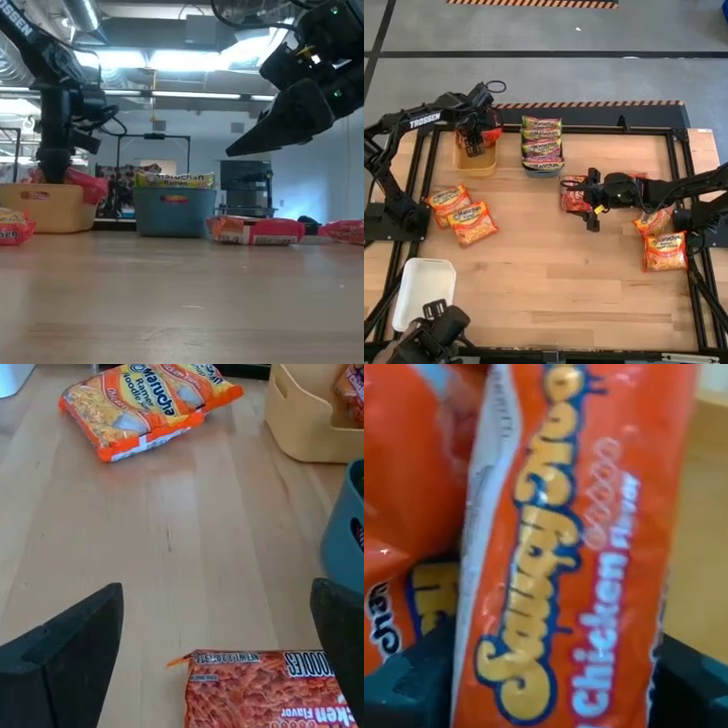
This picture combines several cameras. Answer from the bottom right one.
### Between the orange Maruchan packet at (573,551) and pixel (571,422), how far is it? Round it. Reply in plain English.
Close to 0.02 m.

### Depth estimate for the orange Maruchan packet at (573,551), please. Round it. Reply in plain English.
Somewhere near 0.06 m.

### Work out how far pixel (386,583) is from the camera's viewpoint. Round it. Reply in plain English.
Pixel (386,583) sits about 0.09 m away.

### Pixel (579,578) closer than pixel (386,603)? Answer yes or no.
yes

